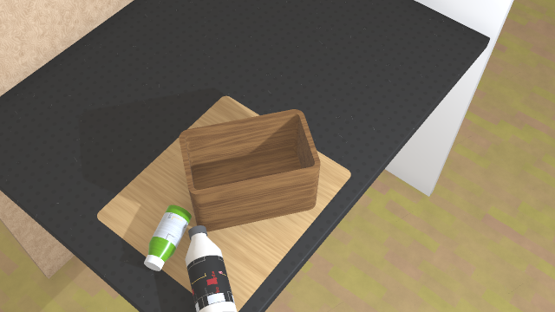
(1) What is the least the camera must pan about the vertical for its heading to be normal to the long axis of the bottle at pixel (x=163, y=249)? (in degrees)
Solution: 71°
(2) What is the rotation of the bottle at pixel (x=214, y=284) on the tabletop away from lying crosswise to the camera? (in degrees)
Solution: 74°
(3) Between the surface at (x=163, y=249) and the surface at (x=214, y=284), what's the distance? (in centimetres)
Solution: 11 centimetres
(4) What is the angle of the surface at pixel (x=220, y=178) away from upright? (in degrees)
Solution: 90°
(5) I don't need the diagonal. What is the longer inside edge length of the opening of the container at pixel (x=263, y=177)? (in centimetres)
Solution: 20 centimetres
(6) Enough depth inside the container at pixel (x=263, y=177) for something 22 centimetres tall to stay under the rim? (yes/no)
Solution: no
